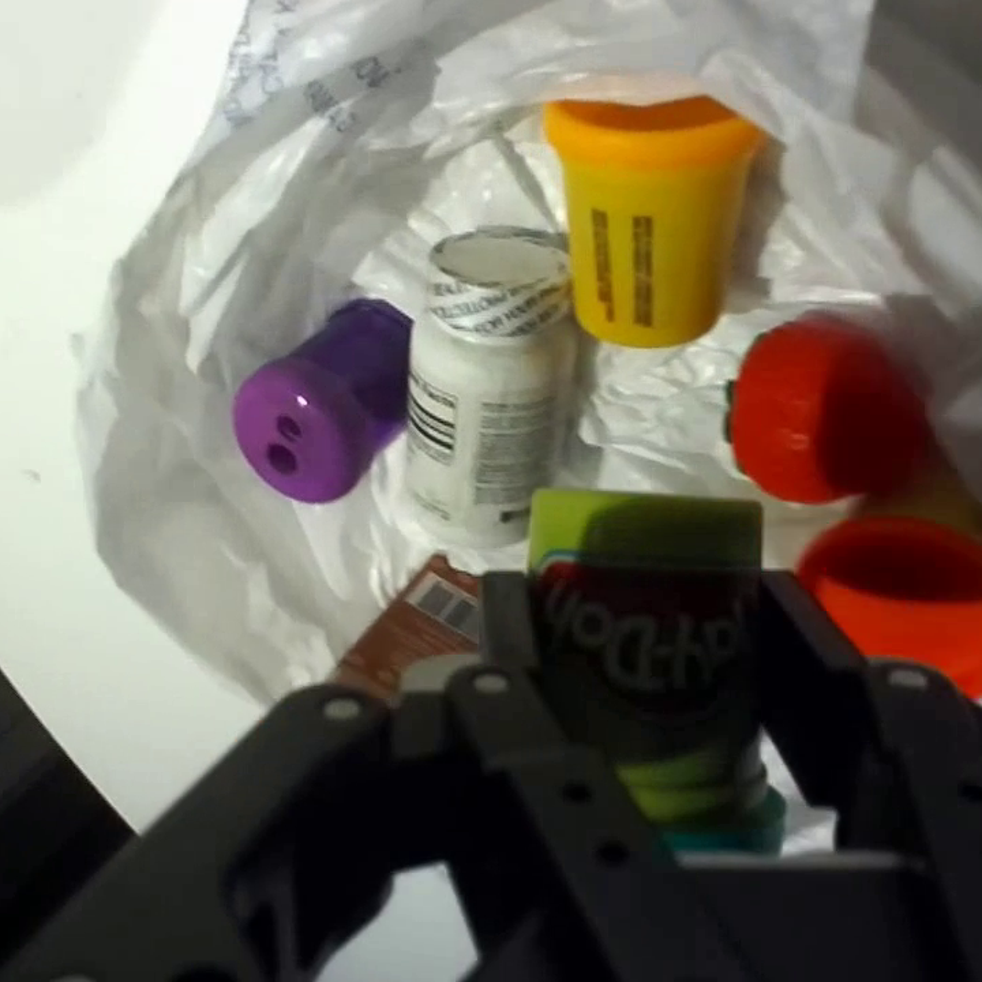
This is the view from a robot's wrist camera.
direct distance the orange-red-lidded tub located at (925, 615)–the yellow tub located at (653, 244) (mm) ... 105
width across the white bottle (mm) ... 45
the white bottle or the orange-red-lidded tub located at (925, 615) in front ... orange-red-lidded tub
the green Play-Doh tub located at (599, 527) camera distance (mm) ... 159
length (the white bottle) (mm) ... 91
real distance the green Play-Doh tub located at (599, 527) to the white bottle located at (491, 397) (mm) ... 113
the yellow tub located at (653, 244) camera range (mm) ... 224
